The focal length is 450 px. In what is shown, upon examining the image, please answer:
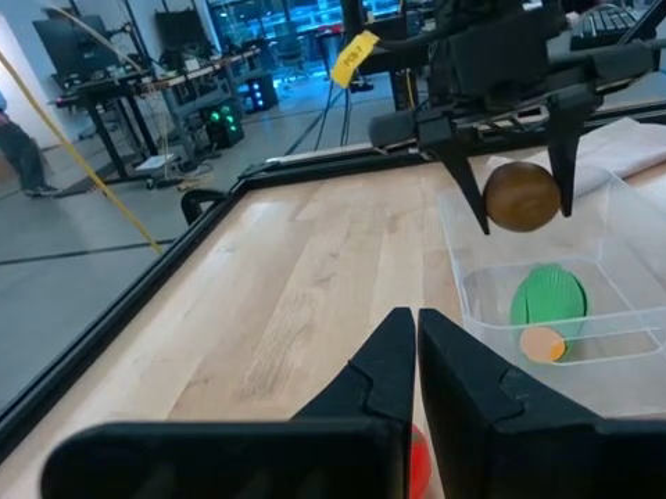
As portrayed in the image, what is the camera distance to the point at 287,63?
472.7cm

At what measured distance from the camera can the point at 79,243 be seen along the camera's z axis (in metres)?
3.408

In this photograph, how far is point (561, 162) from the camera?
0.294m

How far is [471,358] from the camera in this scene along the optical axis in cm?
7.6

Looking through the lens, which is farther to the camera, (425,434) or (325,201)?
(325,201)

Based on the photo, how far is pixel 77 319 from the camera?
93.82 inches

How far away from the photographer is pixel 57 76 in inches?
150.14

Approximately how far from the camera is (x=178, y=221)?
335.8cm

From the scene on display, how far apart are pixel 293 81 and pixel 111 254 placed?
106.46 inches

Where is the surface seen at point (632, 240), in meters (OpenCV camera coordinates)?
(0.238, -0.007, 0.334)

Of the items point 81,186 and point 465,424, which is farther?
point 81,186

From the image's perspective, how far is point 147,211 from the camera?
3688 mm

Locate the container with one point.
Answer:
[595, 300]

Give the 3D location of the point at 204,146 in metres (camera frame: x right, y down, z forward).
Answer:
(-1.214, -0.988, 4.436)

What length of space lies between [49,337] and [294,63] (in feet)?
11.609

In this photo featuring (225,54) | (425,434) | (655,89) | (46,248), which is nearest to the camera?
(425,434)

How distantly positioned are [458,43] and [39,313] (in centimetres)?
285.7

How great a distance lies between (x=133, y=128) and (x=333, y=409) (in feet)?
15.602
